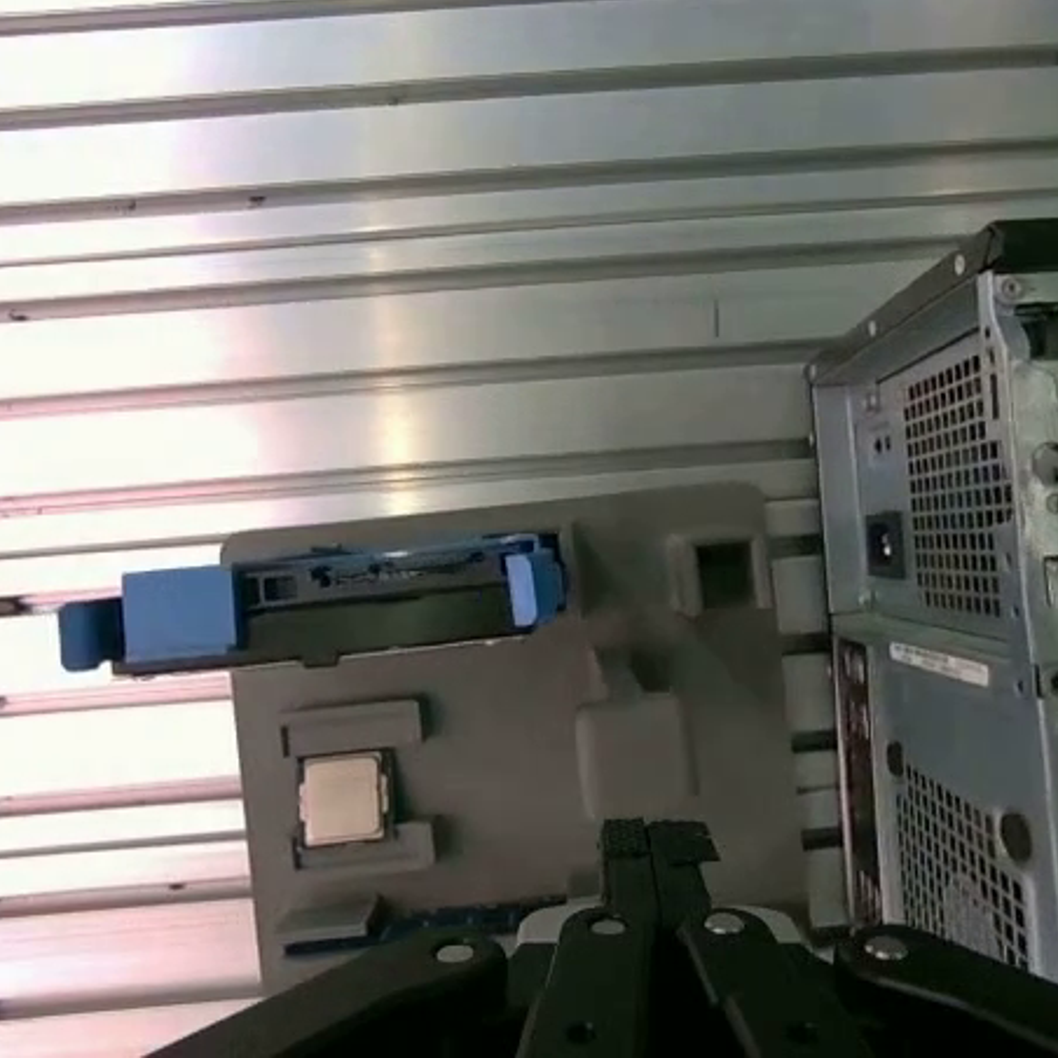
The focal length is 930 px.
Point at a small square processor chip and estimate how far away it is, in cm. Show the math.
Pixel: (345, 799)
Opposite edges: (301, 804), (389, 794)
Span in pixels = √((389 − 301)² + (804 − 794)²) = 89 px
Physical span ≈ 3.4 cm
Depth = focal length × physical span / span in pixels = 930 × 3.4 / 89 = 35.5 cm
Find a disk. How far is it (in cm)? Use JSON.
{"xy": [340, 595], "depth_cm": 22.2}
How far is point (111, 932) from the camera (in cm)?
36.9
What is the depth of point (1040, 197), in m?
0.390
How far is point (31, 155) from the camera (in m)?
0.382
